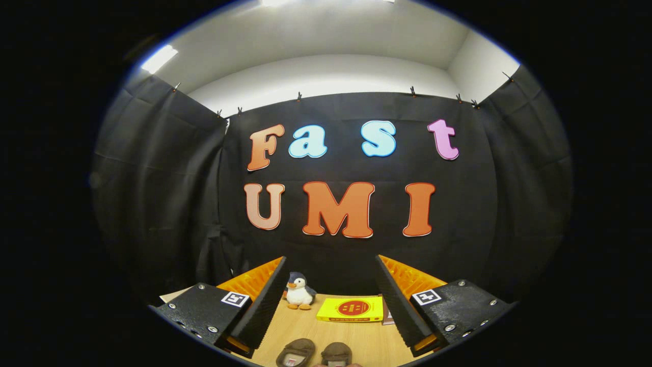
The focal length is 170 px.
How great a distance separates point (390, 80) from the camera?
1040 mm

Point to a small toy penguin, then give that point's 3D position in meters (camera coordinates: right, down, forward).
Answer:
(298, 292), at (-0.140, 0.506, 0.583)

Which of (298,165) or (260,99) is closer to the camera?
(298,165)

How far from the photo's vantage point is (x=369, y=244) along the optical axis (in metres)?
0.843

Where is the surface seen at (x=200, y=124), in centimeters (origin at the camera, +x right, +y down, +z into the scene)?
(-107.3, -62.4, 95.6)

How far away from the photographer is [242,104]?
4.326ft

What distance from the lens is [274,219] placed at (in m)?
1.008

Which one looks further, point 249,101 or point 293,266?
point 249,101

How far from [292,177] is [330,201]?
298 millimetres

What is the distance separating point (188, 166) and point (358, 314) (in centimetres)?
136.6

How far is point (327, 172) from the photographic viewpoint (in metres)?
0.957

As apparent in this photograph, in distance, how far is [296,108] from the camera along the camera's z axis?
1093 mm

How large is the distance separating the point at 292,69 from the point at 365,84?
85.7 cm

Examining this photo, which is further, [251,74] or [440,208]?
[251,74]

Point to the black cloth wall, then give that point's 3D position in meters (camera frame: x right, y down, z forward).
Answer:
(356, 255), at (0.140, 0.410, 0.851)

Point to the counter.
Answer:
[305, 331]

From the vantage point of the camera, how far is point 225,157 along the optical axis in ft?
3.804

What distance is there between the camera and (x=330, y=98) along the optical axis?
1043mm

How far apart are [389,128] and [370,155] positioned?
0.245m

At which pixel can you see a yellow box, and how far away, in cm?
[350, 309], 47.6 cm

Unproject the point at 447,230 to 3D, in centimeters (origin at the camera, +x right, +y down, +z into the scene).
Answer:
(65.1, 25.8, 74.4)
